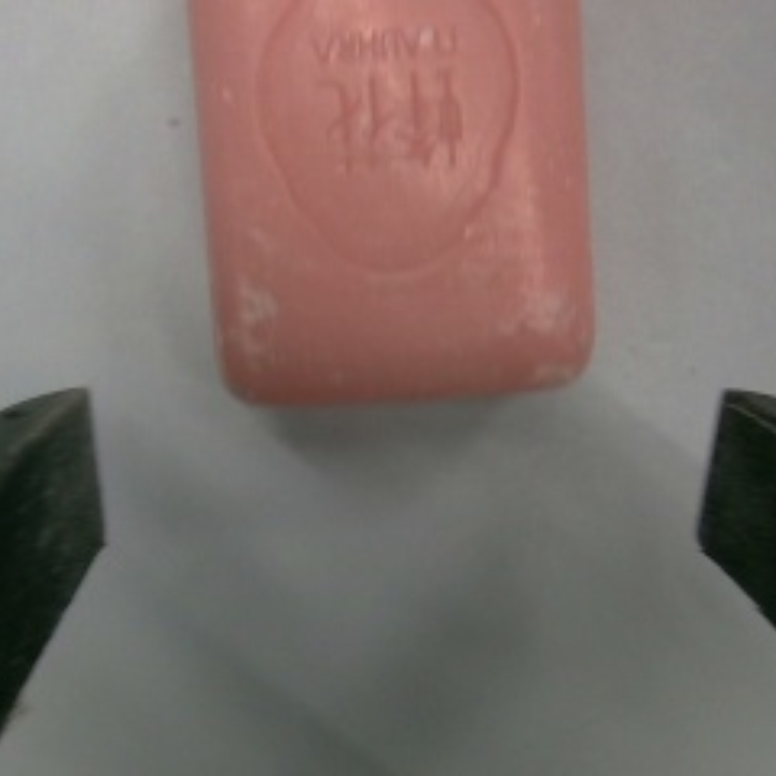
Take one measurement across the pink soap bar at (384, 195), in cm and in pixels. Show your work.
Actual size ~ 4.9 cm
Edge pixels: (209, 205), (587, 184)
Size in pixels = sqrt((587 - 209)**2 + (205 - 184)**2) = 379 px
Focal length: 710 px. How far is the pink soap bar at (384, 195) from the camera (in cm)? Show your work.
Distance = focal length * actual size / size in pixels = 710 * 4.9 / 379 = 9.2 cm
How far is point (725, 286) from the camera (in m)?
0.115
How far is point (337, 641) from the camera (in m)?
0.125
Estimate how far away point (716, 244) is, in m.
0.114
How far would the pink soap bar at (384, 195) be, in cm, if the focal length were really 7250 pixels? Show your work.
Distance = focal length * actual size / size in pixels = 7250 * 4.9 / 379 = 93.7 cm
